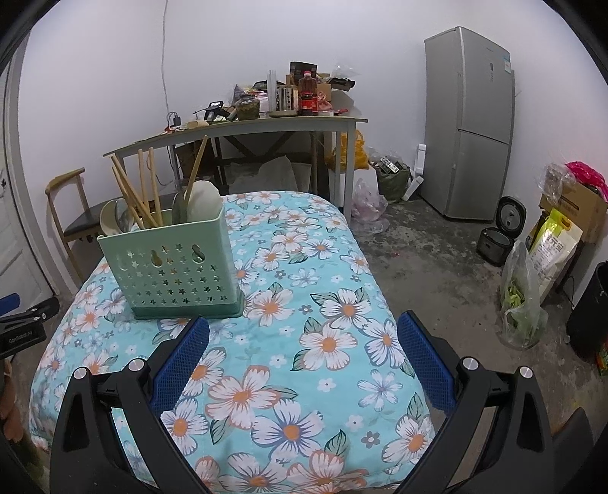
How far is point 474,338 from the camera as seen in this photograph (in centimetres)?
74.2

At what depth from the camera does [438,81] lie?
1326 millimetres

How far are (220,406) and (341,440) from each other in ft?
0.410

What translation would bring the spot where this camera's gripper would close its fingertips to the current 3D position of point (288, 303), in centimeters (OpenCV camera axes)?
(-1.8, 3.5, 18.8)

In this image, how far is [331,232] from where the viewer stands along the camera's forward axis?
46.9 cm

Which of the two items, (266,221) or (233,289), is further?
(266,221)

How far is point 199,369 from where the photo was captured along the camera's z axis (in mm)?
228

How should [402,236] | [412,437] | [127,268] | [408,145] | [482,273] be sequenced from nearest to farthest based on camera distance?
1. [412,437]
2. [127,268]
3. [482,273]
4. [402,236]
5. [408,145]

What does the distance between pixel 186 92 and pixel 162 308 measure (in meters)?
2.326

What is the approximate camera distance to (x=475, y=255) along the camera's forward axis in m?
1.228

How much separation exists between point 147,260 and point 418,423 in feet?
1.179

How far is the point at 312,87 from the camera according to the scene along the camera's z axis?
1.068 metres

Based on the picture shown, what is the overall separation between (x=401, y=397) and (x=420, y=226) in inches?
63.26

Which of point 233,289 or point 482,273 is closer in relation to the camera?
point 233,289

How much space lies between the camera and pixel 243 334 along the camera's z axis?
0.898 ft

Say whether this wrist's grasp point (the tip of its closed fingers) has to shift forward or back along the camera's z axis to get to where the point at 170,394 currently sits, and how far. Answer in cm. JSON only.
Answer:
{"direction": "back", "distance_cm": 6.5}

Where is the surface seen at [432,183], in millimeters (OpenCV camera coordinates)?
(1153, -597, 1760)

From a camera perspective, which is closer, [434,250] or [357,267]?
[357,267]

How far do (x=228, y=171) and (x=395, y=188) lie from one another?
4.340 ft

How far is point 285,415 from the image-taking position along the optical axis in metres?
0.186

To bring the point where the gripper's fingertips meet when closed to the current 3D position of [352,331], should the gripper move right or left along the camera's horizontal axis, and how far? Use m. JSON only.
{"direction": "right", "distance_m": 0.062}

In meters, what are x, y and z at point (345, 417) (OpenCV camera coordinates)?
(0.043, 0.162, 0.183)

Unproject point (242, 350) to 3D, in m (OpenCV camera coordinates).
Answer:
(-0.070, 0.117, 0.253)

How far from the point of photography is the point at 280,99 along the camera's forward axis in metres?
1.049

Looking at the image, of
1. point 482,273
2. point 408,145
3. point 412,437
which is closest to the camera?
point 412,437

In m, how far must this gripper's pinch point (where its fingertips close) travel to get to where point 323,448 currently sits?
0.151

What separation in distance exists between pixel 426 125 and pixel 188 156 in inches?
82.48
